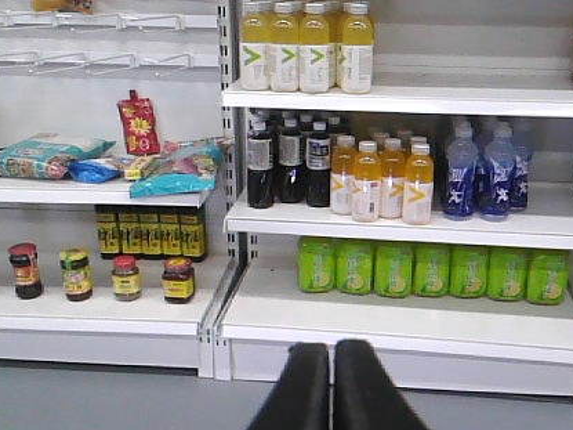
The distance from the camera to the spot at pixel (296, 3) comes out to 1.5 m.
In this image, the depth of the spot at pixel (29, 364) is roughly 1.8 m.
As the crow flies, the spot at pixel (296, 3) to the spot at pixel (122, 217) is 0.8 m.
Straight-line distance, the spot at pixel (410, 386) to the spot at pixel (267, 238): 0.6 m.
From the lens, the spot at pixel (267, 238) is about 2.0 m away.
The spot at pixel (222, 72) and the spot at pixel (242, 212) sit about 0.4 m from each other.
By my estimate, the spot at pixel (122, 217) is 2.0 m from the camera.
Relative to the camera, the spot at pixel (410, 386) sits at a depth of 1.7 m.
